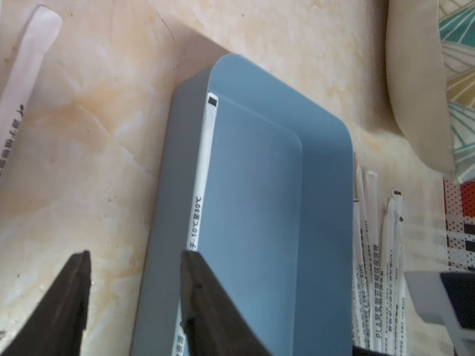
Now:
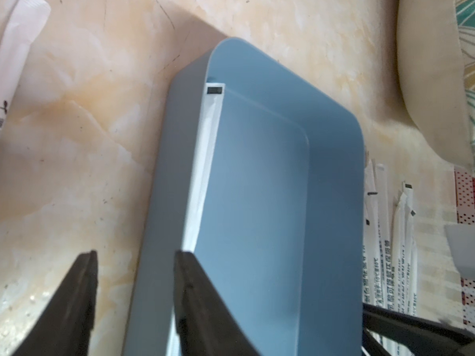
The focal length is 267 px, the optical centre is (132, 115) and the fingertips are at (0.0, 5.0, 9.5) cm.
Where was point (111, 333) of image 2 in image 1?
[114, 323]
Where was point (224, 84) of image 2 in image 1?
[221, 93]
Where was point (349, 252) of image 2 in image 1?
[337, 254]
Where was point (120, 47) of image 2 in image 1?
[124, 56]
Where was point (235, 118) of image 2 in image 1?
[233, 126]
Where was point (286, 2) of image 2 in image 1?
[279, 16]
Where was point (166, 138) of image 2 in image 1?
[167, 142]
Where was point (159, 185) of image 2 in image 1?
[164, 187]
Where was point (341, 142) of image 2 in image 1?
[332, 150]
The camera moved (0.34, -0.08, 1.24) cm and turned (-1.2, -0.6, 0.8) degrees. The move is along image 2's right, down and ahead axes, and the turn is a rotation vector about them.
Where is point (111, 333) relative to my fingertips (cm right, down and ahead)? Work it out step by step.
Same point in image 1: (114, 323)
Lens distortion: small
With the camera's turn undone = (114, 323) rotated by (1.2, 0.6, -0.8) degrees = (120, 314)
Shift in y = 314 - 333 = -19 px
Pixels from centre = 314 - 115 = 199 px
Depth = (focal length * move down - pixels from centre * move ahead) / shift = (267 * (-0.08) - 199 * 1.24) / (-19) = (-21.36 - 246.76) / (-19) = -268.12 / (-19) = 14.1 cm
Right of the camera ~ -1.1 cm
Down from the camera ~ 10.8 cm
From the fingertips = (right, down, depth) - fingertips = (-1.1, 10.8, 14.1) - (0.0, 5.0, 9.5) = (-1.1, 5.8, 4.6) cm
Between the fingers? no
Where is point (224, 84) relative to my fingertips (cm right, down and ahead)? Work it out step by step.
Same point in image 1: (221, 93)
Lens distortion: small
With the camera's turn undone = (221, 93) rotated by (1.2, 0.6, -0.8) degrees = (224, 86)
Shift in y = 86 - 84 = 2 px, too small to triangulate
Estimated depth ~ 18.1 cm
Right of the camera = (x - centre x) * depth / focal length = (224 - 132) * 18.1 / 267 = 6.2 cm
Down from the camera = (y - centre y) * depth / focal length = (84 - 115) * 18.1 / 267 = -2.1 cm
From the fingertips = (right, down, depth) - fingertips = (6.2, -2.1, 18.1) - (0.0, 5.0, 9.5) = (6.2, -7.1, 8.6) cm
Between the fingers? no
